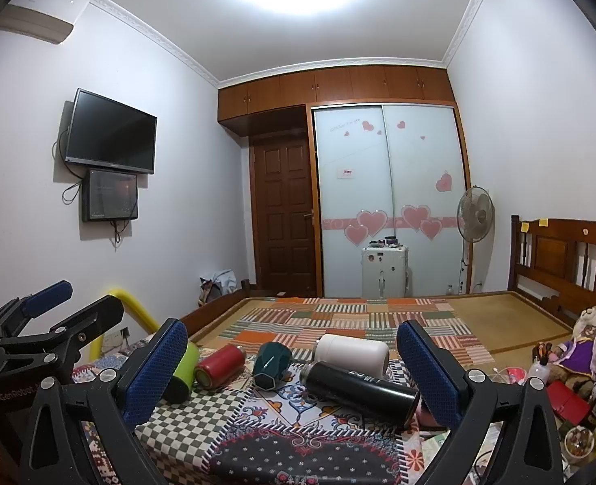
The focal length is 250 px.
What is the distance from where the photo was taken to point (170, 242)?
5.852 ft

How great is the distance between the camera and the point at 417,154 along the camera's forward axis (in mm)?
2097

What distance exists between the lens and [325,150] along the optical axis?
91.40 inches

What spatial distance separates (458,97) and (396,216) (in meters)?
1.45

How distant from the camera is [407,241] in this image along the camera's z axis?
2193 mm

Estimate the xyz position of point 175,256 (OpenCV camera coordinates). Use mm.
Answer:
(-977, 102, 1838)

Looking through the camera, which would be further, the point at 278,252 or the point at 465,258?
the point at 278,252

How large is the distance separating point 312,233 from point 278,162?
98.3 centimetres

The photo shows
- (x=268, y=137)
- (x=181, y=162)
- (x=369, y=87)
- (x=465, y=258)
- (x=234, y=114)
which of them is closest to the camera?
(x=465, y=258)

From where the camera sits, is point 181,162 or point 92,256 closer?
point 92,256

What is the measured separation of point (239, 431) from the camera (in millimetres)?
292

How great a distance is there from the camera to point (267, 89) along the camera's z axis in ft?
7.67

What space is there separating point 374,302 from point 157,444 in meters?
1.38

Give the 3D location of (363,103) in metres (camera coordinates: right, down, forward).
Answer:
(0.645, -1.368, 2.149)

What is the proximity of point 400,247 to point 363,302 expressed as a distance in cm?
67.9

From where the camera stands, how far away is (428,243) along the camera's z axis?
2.14 meters

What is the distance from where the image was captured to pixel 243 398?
38.5 centimetres

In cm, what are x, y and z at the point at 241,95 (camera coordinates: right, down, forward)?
(-60.8, -164.2, 240.8)

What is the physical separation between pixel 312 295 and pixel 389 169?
5.376 ft

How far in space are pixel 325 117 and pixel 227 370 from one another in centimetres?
241.6

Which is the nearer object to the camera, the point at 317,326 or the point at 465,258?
the point at 317,326

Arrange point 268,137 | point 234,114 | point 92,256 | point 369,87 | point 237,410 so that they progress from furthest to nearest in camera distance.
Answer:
point 268,137 → point 234,114 → point 369,87 → point 92,256 → point 237,410

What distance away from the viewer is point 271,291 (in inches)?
125.82
